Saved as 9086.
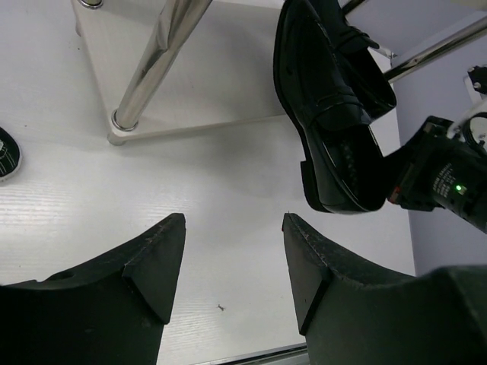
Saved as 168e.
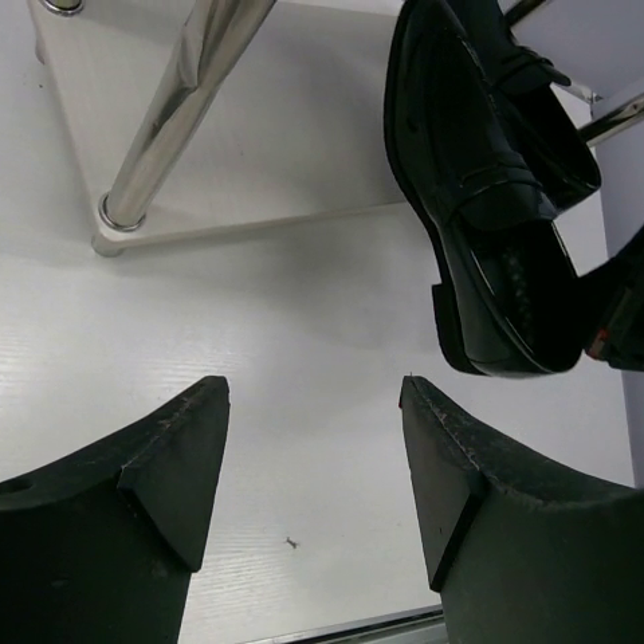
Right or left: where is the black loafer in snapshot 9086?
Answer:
right
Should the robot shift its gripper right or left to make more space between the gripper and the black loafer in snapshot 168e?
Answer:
left
